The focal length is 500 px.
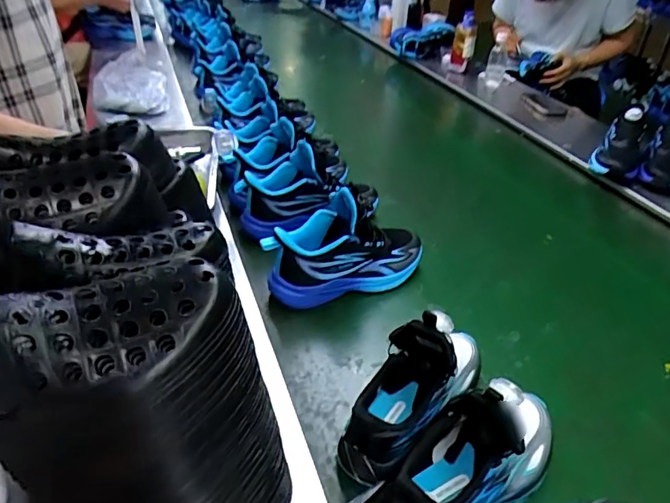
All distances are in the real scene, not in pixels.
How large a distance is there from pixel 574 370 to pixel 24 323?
0.61 m

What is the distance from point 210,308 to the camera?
300 millimetres

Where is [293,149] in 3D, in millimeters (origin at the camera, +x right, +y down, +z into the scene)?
(-71, -172, 853)

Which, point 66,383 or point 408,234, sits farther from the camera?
point 408,234

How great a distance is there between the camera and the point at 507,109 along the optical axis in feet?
5.54

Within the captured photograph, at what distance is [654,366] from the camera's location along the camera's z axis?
0.66 m

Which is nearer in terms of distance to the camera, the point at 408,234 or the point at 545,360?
the point at 545,360

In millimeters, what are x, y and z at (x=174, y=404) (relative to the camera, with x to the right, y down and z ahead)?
(-92, 88, 288)

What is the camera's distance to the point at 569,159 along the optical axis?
3.803 feet

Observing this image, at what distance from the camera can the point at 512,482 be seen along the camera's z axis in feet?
1.54

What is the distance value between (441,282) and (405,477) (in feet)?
1.32

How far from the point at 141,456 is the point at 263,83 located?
3.039ft

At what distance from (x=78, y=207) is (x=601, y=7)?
76.74 inches

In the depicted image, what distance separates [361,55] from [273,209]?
1457 mm

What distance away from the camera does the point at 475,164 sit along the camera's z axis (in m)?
1.23

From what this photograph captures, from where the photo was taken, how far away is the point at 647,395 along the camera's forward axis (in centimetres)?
61.7

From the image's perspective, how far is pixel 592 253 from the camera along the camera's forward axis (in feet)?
3.20

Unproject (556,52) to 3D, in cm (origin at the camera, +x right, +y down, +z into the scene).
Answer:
(79.3, -71.3, 180.2)

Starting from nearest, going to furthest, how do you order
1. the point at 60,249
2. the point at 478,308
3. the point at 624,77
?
the point at 60,249 < the point at 478,308 < the point at 624,77

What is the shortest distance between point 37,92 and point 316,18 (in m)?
1.59

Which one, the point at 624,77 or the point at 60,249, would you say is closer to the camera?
the point at 60,249

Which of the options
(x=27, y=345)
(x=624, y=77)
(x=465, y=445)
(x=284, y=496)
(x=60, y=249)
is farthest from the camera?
(x=624, y=77)

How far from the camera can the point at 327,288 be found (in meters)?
0.70
